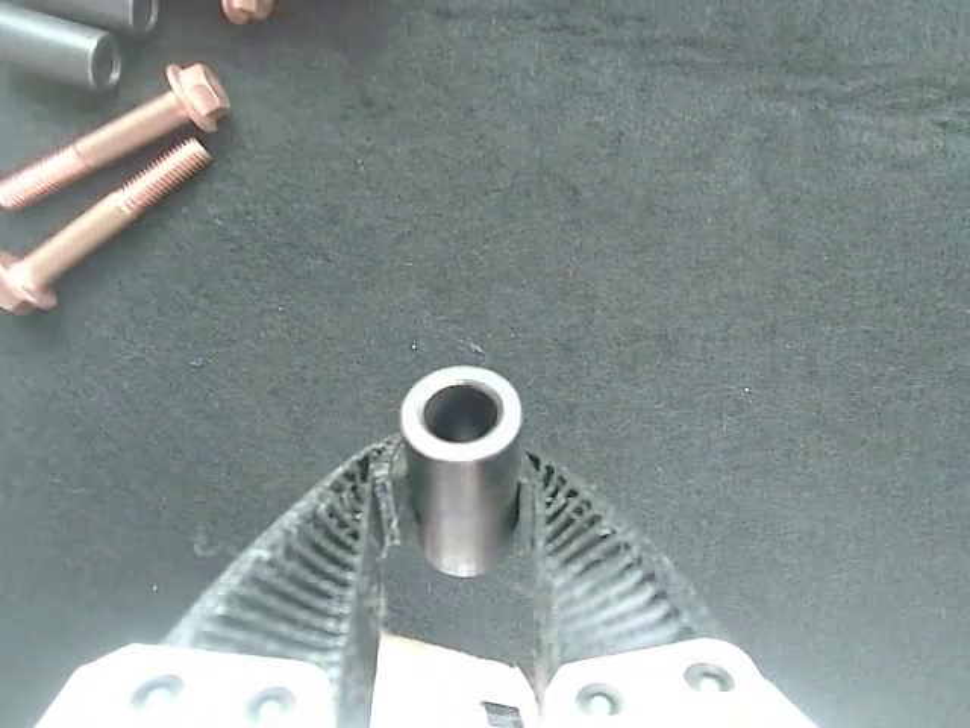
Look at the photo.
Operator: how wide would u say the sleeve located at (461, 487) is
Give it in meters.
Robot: 0.019m
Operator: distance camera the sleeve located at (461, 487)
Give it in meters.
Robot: 0.110m
